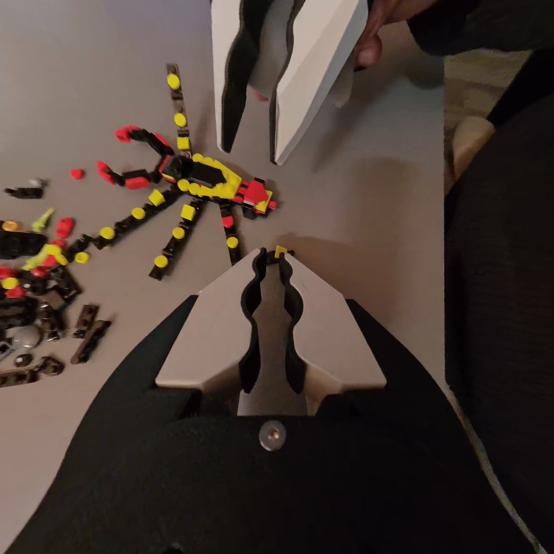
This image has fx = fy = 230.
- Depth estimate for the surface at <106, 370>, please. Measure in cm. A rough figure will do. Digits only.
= 15
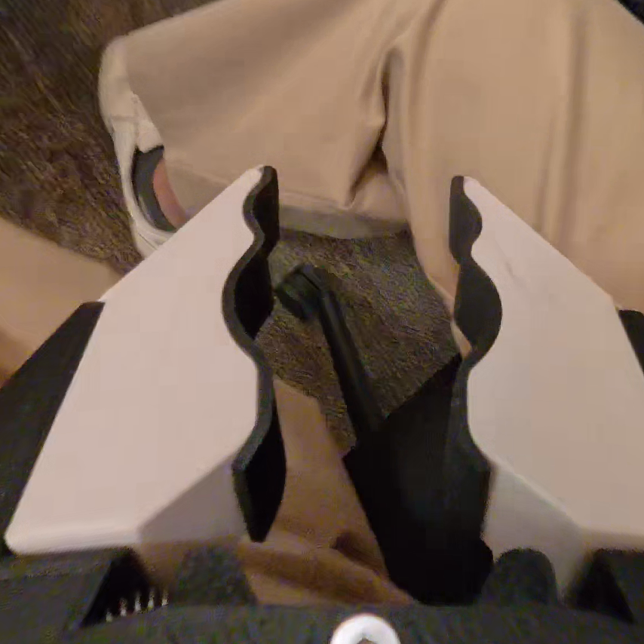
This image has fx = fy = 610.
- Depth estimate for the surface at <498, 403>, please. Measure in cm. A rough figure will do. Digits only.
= 8
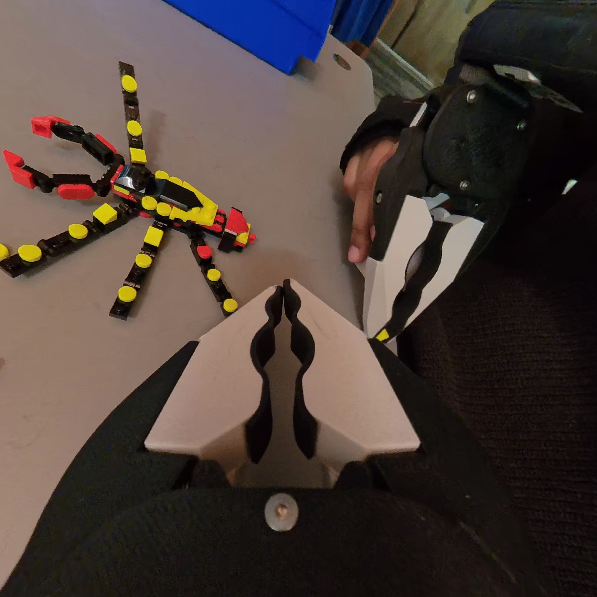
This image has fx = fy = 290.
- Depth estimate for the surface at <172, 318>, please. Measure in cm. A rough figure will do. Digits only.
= 16
